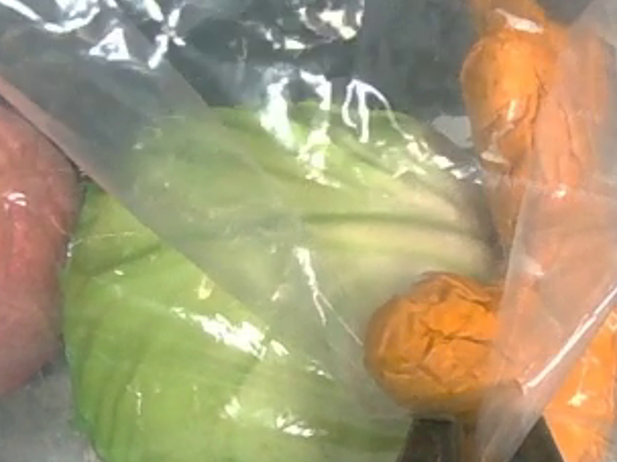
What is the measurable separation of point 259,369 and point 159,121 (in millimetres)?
53

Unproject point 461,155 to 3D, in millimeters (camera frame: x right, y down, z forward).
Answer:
(27, -13, 152)

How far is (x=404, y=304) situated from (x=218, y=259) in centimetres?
3.9

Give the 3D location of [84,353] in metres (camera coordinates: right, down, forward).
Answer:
(-0.040, 0.023, 0.171)

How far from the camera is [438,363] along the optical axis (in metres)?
0.128

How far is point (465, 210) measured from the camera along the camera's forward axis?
149mm

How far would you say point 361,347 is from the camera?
0.480 ft

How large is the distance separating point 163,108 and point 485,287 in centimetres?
7.9

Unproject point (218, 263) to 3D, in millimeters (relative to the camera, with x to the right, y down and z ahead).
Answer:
(-15, 6, 162)

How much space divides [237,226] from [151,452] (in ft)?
0.142

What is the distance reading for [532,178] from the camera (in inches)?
5.56

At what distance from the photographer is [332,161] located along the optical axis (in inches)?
6.26

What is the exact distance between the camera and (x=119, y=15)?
0.717 ft

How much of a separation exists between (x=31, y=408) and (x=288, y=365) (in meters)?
0.103

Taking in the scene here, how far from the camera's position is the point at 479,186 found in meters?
0.149

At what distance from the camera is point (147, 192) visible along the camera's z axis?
0.170 m

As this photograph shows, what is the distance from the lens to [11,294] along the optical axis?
0.189 metres
